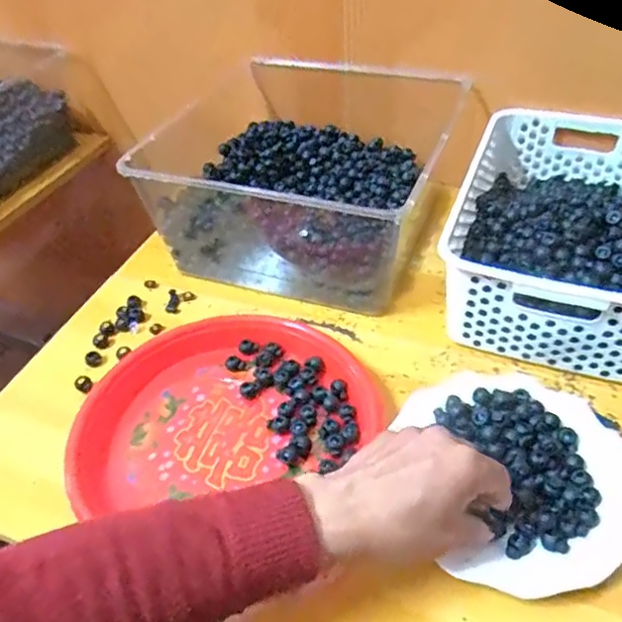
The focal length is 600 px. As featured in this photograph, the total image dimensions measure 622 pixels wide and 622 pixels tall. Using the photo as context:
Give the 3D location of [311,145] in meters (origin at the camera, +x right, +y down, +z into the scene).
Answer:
(0.001, -0.212, 0.768)

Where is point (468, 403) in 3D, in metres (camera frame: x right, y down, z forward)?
(0.131, 0.077, 0.497)

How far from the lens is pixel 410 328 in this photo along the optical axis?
60.9 cm

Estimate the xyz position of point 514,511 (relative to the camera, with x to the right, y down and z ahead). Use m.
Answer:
(0.146, 0.144, 0.432)

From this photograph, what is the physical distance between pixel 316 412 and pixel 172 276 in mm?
260

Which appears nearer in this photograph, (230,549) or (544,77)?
(230,549)

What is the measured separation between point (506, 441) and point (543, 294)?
0.403 feet

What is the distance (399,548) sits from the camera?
0.34 metres

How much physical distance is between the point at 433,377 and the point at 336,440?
0.12m

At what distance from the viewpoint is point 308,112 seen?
0.79 metres

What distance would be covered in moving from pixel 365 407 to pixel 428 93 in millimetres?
398

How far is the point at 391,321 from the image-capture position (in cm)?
62.0

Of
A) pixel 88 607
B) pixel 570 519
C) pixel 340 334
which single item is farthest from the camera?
pixel 340 334

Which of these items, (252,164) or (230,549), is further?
(252,164)

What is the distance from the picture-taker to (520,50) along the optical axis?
755 mm

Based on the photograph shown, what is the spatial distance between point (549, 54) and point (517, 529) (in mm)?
593

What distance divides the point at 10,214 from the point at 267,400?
20.24 inches

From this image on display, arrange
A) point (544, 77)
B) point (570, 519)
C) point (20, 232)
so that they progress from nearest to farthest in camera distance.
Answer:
point (570, 519) < point (544, 77) < point (20, 232)

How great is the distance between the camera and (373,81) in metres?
0.74

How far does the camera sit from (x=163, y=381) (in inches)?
21.95

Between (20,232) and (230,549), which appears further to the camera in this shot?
(20,232)

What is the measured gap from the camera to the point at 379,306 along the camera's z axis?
62.7 cm

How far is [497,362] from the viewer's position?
22.34 inches
